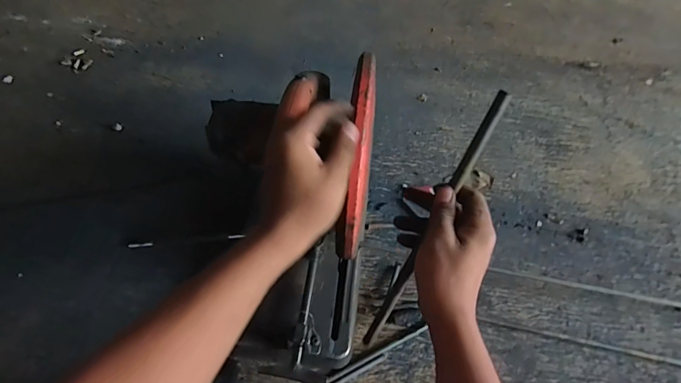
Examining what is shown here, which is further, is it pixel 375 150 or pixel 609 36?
pixel 609 36

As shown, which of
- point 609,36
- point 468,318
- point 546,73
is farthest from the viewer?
point 609,36

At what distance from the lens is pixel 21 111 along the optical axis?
43.36 inches

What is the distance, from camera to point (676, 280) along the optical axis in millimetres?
925

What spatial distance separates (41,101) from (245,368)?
0.94 meters

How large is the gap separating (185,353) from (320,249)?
537mm

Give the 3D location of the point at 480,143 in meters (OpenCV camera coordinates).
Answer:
(0.124, -0.042, 0.358)

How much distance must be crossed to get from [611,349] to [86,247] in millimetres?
1139

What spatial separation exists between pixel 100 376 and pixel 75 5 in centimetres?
151.4

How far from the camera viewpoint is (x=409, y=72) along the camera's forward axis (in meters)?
1.30

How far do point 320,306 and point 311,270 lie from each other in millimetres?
69

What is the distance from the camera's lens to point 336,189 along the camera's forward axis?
0.33 m

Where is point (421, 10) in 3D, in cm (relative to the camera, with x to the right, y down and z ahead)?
(29.8, -66.6, 149.4)

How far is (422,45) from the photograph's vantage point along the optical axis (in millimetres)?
1379

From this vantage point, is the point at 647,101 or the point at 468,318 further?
the point at 647,101

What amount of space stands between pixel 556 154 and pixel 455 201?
35.92 inches

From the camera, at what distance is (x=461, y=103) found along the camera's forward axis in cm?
122.9

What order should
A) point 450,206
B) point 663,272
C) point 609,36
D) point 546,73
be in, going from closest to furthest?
point 450,206 < point 663,272 < point 546,73 < point 609,36

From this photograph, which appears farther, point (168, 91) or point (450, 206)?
point (168, 91)

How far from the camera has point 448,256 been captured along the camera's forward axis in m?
0.34

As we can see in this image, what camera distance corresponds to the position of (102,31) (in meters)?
1.30

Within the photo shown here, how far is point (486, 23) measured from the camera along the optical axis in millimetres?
1487

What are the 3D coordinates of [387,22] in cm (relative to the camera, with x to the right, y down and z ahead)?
(16.5, -59.2, 142.5)
